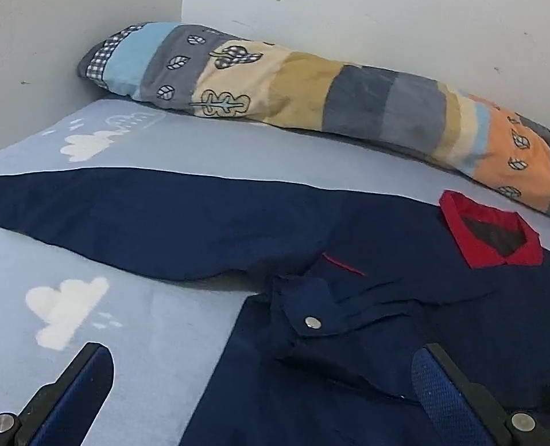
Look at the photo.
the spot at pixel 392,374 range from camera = 10.2 inches
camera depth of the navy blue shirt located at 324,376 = 10.0 inches
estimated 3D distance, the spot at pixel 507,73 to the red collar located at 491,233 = 30.6 inches
